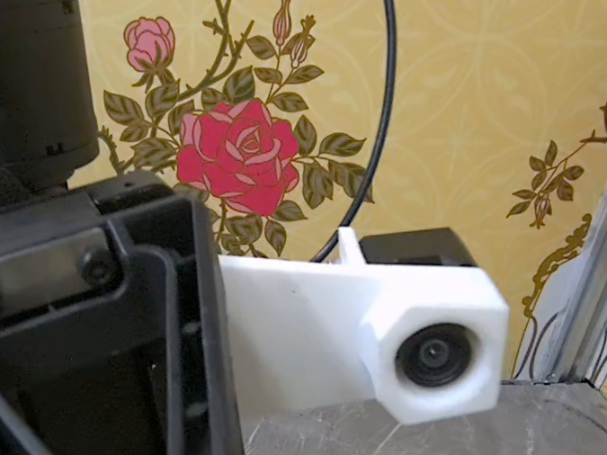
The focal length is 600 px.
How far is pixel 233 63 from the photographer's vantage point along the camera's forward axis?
0.606m

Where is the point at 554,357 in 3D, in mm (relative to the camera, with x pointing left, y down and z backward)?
(-298, 154, -778)

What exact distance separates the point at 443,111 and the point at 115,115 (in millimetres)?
324

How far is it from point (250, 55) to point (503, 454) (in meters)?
0.448

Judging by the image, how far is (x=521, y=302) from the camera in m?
0.755

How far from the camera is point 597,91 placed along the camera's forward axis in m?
0.693

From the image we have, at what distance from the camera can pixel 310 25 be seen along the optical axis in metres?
0.611

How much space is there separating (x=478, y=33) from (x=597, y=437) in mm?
411

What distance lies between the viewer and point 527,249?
73.4cm

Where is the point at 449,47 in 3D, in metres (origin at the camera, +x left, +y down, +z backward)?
(-0.131, -0.151, -0.646)

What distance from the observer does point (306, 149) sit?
645 mm

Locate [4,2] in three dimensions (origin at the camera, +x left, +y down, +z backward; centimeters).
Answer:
(7.1, -4.9, -14.6)

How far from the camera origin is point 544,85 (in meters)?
0.679

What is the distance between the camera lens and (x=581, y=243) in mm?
748

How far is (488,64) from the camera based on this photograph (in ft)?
2.169
